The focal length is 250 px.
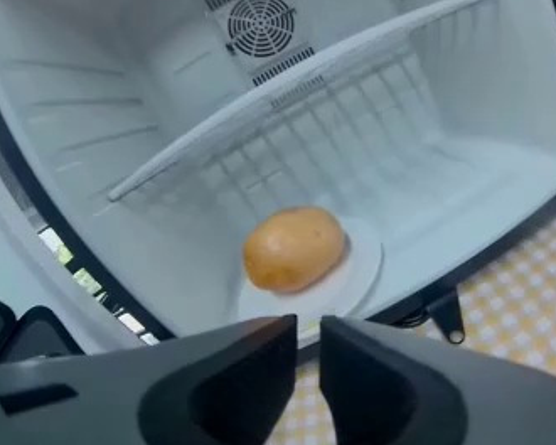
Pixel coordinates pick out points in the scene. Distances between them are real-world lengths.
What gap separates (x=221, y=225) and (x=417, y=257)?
0.756 feet

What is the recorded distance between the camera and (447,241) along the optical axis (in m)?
0.19

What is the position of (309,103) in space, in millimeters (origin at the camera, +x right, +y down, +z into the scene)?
(38, -154, 304)

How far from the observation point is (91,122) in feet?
0.61

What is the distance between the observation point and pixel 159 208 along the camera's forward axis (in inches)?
9.08

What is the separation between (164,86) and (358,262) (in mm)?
309

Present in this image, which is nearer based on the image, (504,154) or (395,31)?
(395,31)

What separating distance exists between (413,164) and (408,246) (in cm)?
15.7

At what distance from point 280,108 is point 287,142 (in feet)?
0.15

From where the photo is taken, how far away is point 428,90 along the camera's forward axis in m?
0.28

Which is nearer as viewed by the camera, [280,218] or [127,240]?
[127,240]

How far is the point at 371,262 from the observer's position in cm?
21.6

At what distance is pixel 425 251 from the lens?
19.5 centimetres

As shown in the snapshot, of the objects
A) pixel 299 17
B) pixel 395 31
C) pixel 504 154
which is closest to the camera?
pixel 395 31

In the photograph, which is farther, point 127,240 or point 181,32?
point 181,32

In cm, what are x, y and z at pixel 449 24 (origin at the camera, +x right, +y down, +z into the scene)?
(17.4, -20.3, 17.8)

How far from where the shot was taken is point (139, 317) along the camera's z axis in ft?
0.60

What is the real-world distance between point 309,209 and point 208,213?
14.2cm

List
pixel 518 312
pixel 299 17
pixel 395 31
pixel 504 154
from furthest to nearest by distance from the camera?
pixel 299 17
pixel 504 154
pixel 518 312
pixel 395 31

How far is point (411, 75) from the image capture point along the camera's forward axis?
280mm

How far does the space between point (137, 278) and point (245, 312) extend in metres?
0.11

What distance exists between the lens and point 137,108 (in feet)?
0.85

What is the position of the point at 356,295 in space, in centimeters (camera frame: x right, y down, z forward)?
(6.4, 6.2, 20.3)
